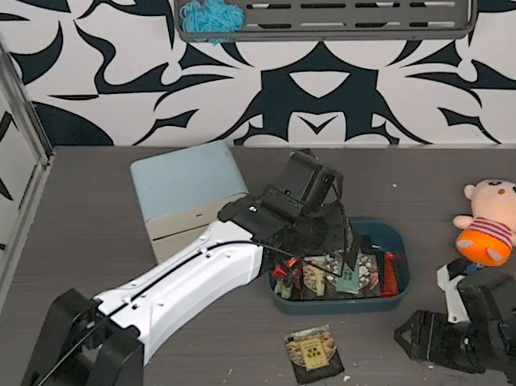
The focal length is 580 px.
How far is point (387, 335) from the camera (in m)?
0.961
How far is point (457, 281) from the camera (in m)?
0.686
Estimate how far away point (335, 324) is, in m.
0.963
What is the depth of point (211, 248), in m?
0.580
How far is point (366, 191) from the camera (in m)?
1.224
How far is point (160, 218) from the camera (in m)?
0.906
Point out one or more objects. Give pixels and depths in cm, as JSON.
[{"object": "bottom red tea bag", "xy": [389, 289], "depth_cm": 99.6}]
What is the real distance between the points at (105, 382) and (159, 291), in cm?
9.2
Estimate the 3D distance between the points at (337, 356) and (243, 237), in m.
0.406
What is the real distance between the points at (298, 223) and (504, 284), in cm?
24.3
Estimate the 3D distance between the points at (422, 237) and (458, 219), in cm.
7.4
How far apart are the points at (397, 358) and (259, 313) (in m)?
0.239
